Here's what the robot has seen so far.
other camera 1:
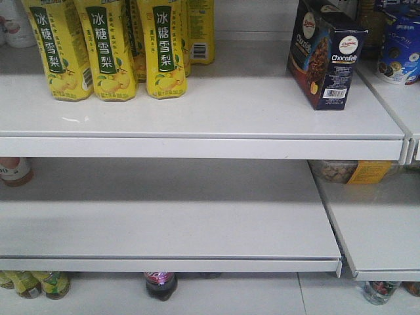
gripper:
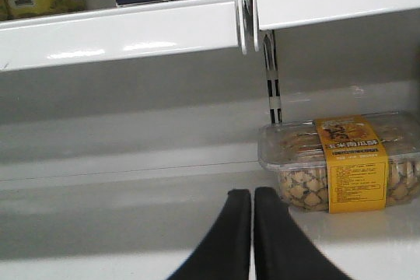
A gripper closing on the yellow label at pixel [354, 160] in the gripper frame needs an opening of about 73 millimetres.
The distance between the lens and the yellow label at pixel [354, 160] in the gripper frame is 467 millimetres.
